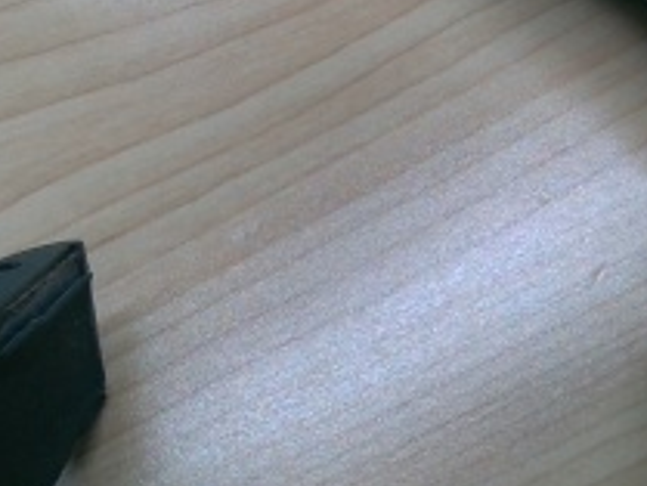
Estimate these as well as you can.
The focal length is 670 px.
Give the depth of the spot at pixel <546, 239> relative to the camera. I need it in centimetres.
11.4 centimetres

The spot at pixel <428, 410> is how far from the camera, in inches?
4.0 inches

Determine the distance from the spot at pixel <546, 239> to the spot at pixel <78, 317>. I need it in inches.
3.0 inches

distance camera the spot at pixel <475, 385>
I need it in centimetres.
10.3 centimetres

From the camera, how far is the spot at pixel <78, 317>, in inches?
3.4 inches

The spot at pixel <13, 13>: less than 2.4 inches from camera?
No

